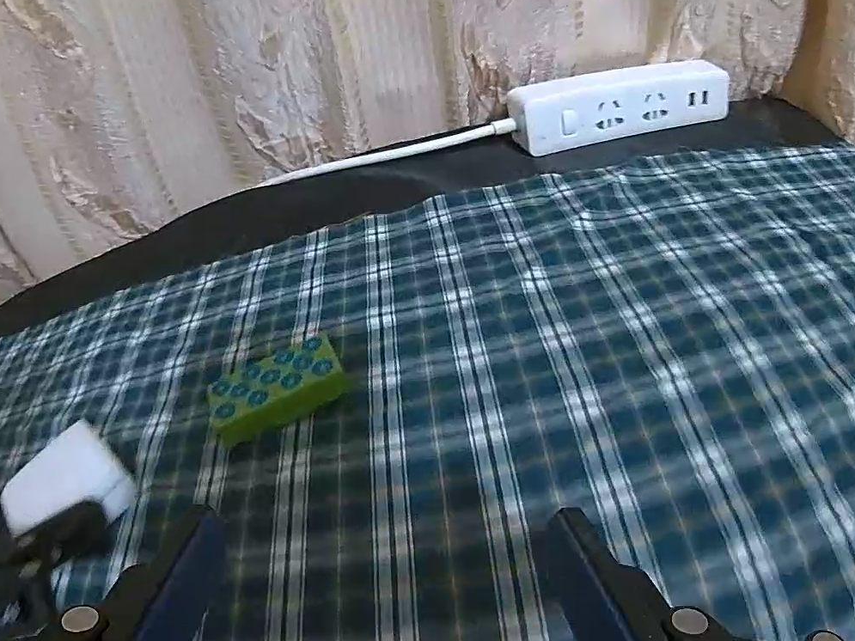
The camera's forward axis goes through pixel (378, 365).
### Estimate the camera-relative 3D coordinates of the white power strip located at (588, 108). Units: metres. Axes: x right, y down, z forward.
(0.142, -0.181, 0.313)

